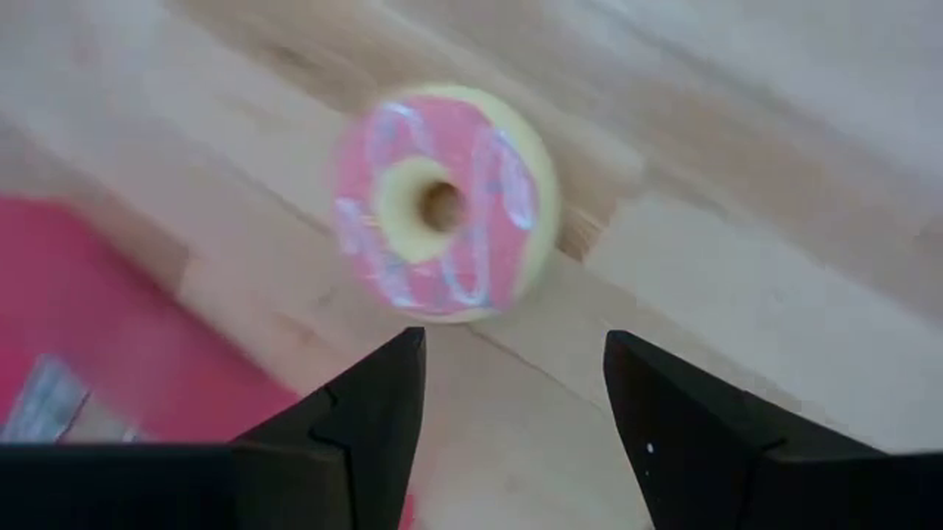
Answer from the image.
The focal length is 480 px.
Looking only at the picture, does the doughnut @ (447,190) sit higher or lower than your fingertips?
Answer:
higher
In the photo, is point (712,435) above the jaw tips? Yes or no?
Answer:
no
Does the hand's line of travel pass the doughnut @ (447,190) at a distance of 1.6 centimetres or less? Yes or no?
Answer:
no
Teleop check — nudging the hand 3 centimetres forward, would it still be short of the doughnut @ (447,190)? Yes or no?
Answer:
yes
